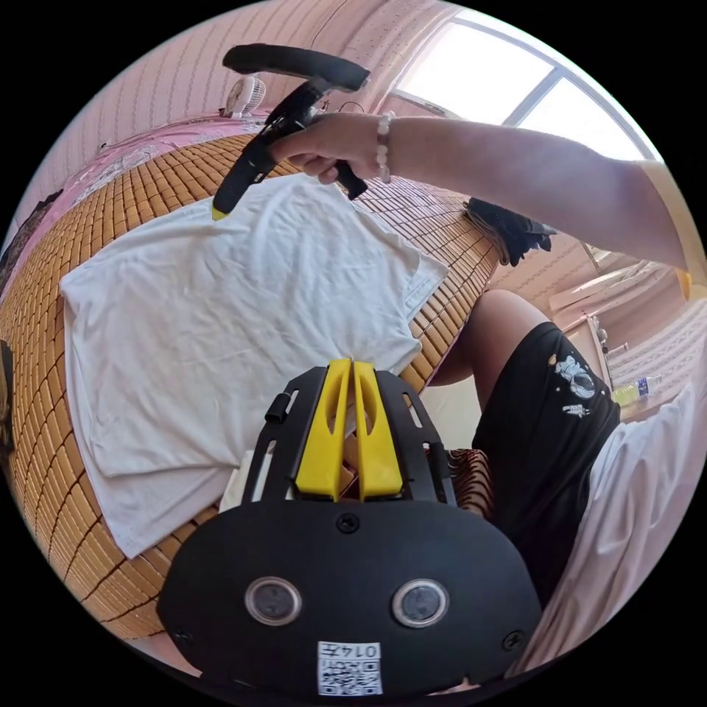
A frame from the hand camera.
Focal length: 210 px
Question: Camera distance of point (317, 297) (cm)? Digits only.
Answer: 19.5

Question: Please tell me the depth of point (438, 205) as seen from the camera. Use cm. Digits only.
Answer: 46.1

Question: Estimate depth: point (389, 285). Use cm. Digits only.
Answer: 23.7

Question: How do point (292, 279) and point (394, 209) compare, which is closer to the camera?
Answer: point (292, 279)

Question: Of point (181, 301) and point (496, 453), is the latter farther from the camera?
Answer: yes

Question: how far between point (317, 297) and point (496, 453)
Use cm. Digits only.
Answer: 29.5

